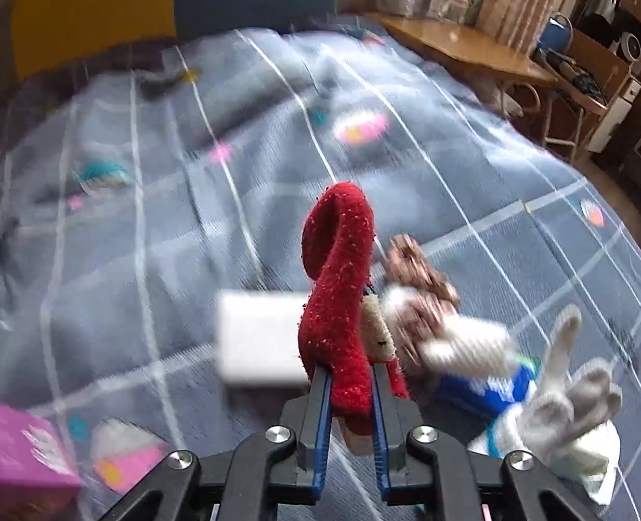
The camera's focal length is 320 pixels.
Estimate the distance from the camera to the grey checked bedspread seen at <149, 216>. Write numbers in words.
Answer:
twelve inches
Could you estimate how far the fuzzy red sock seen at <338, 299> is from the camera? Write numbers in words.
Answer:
four inches
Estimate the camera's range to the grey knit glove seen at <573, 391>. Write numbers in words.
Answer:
five inches
